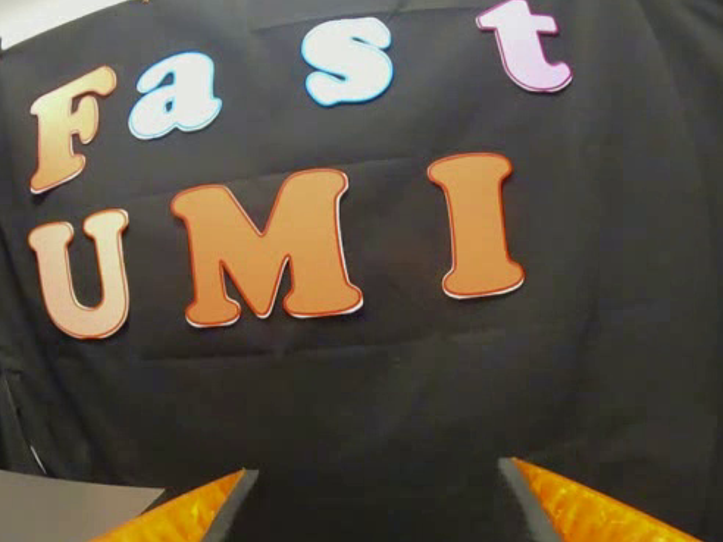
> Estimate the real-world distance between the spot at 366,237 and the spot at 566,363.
About 54.3cm
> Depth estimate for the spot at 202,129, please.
About 102.1cm
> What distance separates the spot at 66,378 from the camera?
About 102.9cm
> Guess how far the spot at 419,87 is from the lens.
About 99.1cm
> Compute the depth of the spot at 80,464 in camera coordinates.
About 105.3cm
